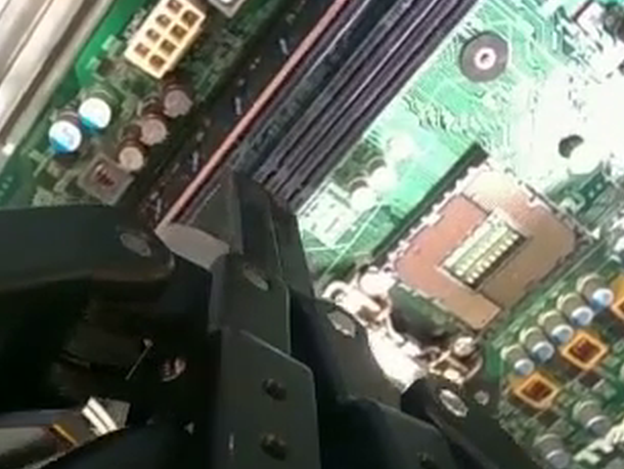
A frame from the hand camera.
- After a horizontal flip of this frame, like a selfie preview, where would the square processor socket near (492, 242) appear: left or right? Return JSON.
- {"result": "left"}
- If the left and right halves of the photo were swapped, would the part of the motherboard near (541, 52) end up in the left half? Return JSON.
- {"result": "yes"}
